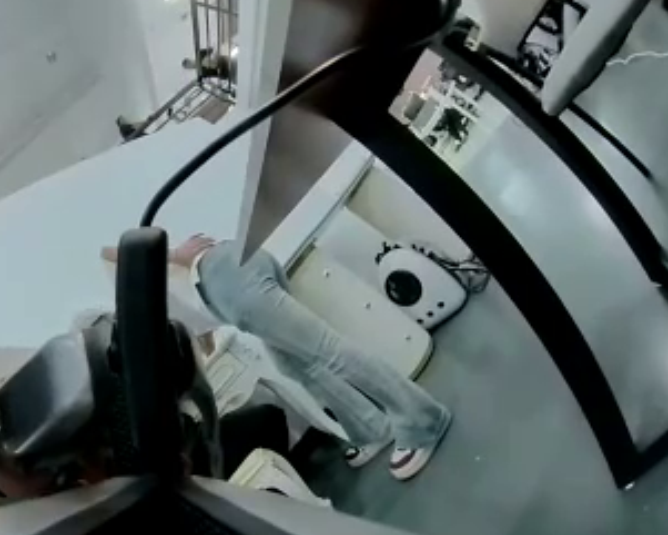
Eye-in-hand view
<question>For the log: distance between the spot at (424, 465) and the spot at (116, 18)?
a. 21 ft b. 11 ft</question>
<answer>a</answer>
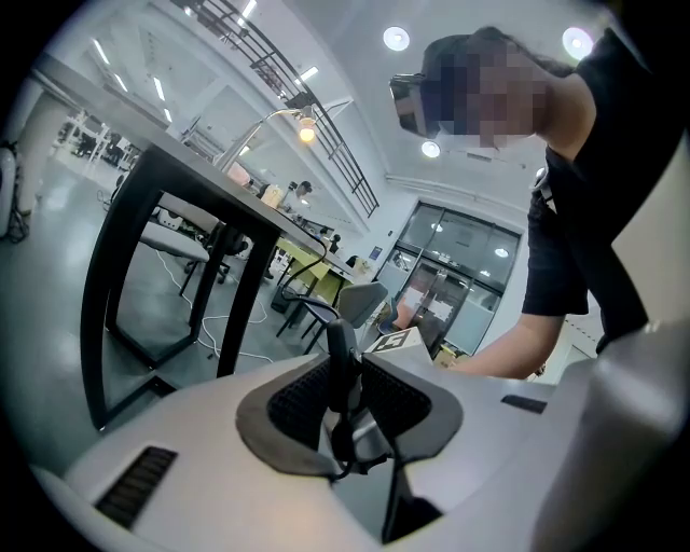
<question>For the log: distance between the spot at (237, 364) and the spot at (484, 337)?
a. 9 ft b. 49 ft c. 28 ft d. 16 ft</question>
<answer>d</answer>
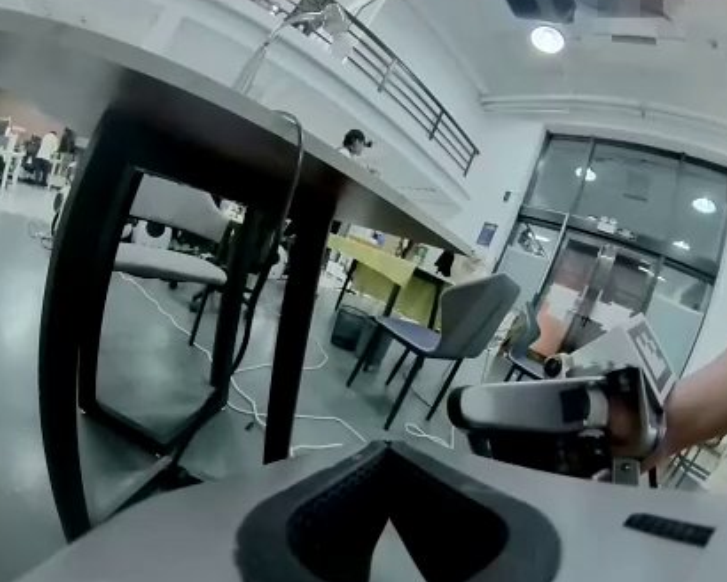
<question>For the log: distance between the spot at (194, 98) and the spot at (266, 98)?
a. 67 ft b. 31 ft c. 15 ft d. 142 ft</question>
<answer>c</answer>
